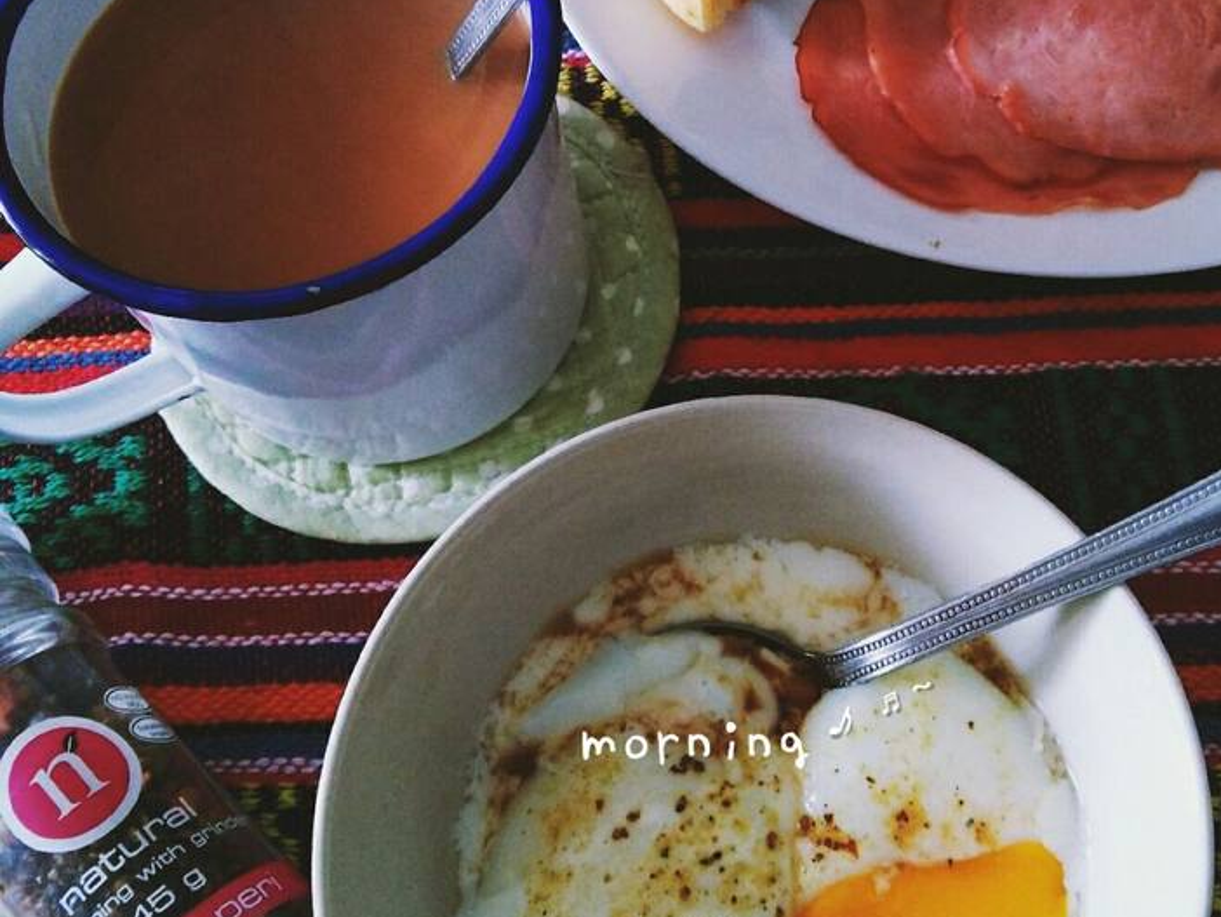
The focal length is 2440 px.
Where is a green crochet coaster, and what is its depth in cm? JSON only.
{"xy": [534, 428], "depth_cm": 47.5}
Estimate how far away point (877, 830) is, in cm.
42.5
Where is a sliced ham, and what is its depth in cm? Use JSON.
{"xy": [910, 153], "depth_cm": 48.7}
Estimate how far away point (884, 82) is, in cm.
49.2
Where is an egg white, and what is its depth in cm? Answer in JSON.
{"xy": [729, 863], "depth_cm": 42.4}
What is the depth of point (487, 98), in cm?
41.6
